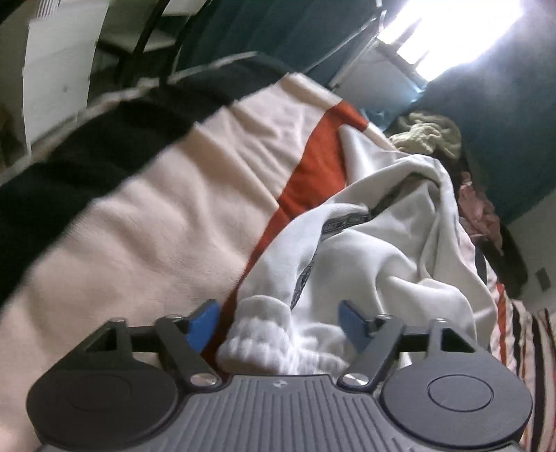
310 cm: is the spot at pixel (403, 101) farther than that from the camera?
no

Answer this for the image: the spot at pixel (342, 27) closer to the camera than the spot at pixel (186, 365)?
no

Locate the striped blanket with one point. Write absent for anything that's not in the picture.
(166, 208)

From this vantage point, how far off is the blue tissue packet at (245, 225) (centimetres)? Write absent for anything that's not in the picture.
absent

